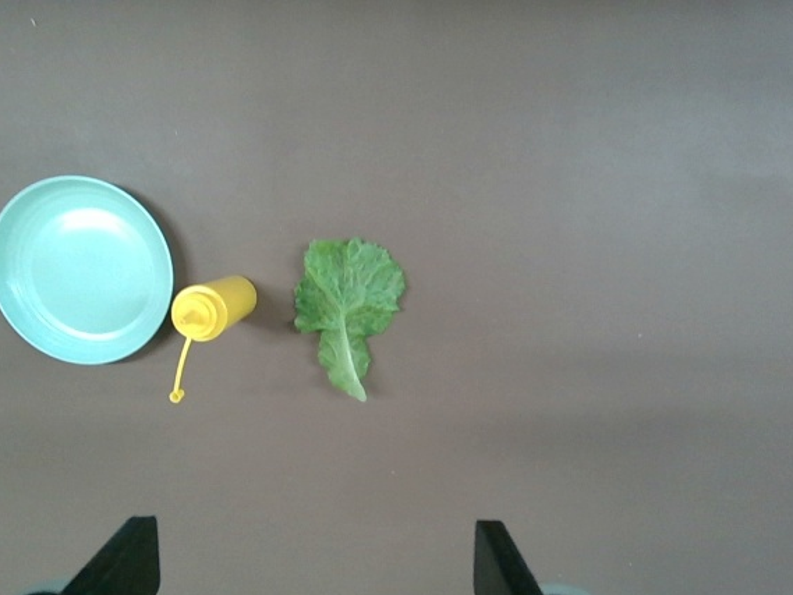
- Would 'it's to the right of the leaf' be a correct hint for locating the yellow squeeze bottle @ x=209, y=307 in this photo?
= no
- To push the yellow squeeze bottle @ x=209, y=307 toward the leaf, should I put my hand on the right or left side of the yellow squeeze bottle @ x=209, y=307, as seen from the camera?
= left
